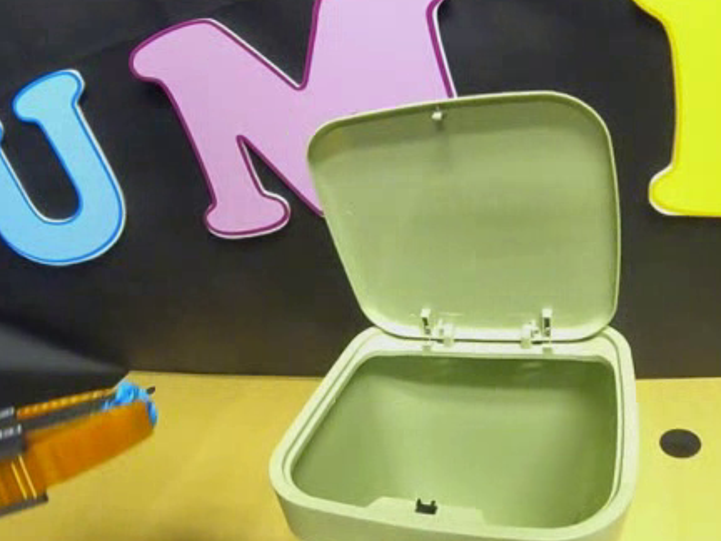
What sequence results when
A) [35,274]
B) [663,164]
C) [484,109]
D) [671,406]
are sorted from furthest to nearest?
[35,274], [671,406], [663,164], [484,109]

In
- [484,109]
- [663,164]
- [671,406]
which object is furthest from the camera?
[671,406]

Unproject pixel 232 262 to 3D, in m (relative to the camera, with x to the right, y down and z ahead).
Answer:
(-0.167, -0.013, 0.696)

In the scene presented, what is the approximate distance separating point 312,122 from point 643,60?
354 mm

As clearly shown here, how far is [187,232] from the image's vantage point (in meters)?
0.677

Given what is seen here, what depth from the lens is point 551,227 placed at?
332mm

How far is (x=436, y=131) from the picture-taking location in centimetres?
31.8

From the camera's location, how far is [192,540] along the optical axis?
523mm

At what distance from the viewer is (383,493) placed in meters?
0.477

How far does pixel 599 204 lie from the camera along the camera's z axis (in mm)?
309

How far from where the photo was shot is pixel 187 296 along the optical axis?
0.749 m

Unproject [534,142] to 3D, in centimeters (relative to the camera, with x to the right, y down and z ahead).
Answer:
(10.5, -8.8, 30.3)

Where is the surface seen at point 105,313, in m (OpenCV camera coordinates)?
(-0.412, 0.070, 0.803)

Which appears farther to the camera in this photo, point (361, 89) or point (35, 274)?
point (35, 274)

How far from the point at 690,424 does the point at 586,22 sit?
0.530 m

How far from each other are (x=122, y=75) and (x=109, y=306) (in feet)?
1.393

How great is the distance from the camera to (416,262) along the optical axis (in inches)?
15.13

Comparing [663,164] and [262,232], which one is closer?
[663,164]

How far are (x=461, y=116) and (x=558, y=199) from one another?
82mm

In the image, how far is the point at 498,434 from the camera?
43.8 centimetres

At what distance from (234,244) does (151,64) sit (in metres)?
0.279

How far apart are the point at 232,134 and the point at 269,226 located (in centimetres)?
13.6

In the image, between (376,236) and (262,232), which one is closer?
(376,236)
